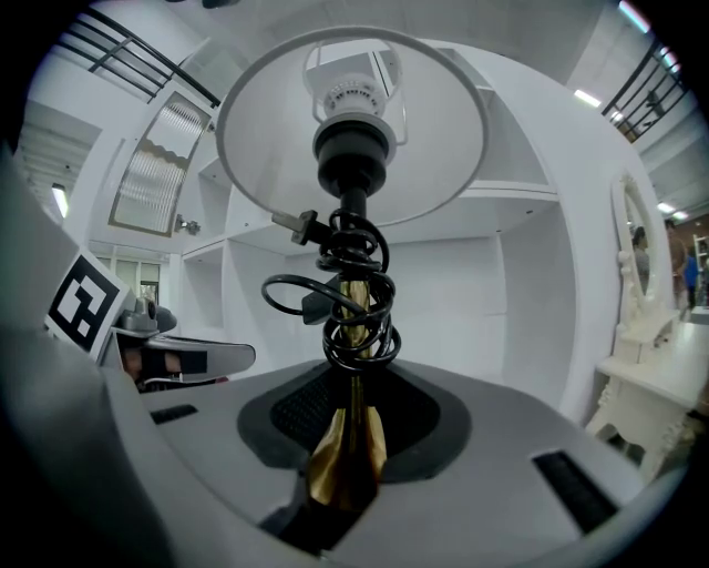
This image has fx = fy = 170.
Q1. Pixel (216, 312) — depth? (Unit: centimeters)
A1. 50.4 centimeters.

Q2. Pixel (460, 242) — depth? (Unit: centimeters)
A2. 43.6 centimeters.

Q3. Pixel (234, 271) — depth? (Unit: centimeters)
A3. 34.5 centimeters.

